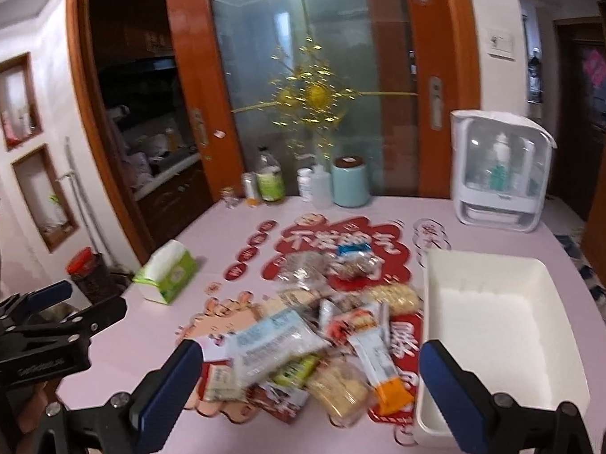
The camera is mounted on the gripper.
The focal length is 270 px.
between the green tissue box at pixel (165, 289) and the teal canister at pixel (350, 181) which is further from camera
Tell me briefly.
Answer:
The teal canister is farther.
Can I get the width of the teal canister at pixel (350, 181)? No need to be exact. Tell me briefly.
Answer:
I'd say 102 mm.
Need to know how long the teal canister at pixel (350, 181) is before moving on. No need to be exact. Tell me briefly.
Answer:
Roughly 153 mm at its longest.
How far are the green tissue box at pixel (165, 289) and the teal canister at pixel (350, 181) from each other? No need to be exact. Tell me briefly.
Answer:
Looks like 561 mm.
